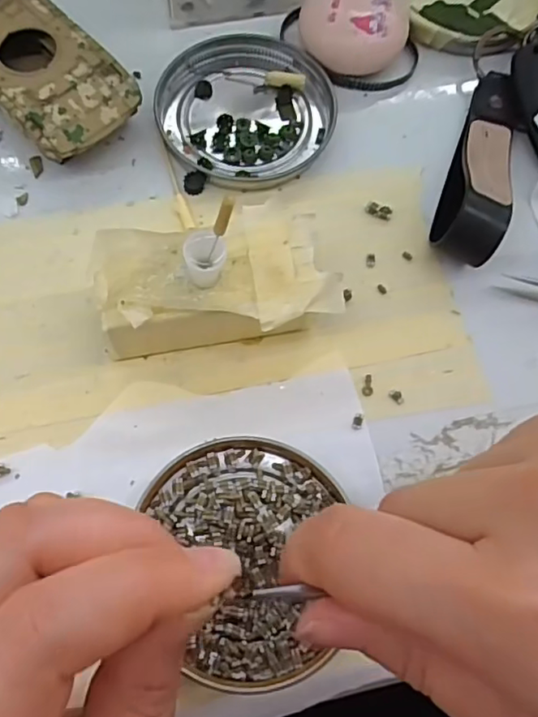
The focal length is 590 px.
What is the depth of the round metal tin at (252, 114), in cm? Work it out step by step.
Edge pixels: (153, 111), (337, 111)
Physical size ≈ 8.4 cm
Size in the image = 337 − 153 = 184 px
Depth = focal length × physical size / size in the image = 590 × 8.4 / 184 = 26.9 cm
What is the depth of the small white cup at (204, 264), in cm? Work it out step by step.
Edge pixels: (204, 230), (204, 288)
Physical size ≈ 2.0 cm
Size in the image = 288 − 230 = 58 px
Depth = focal length × physical size / size in the image = 590 × 2.0 / 58 = 20.3 cm
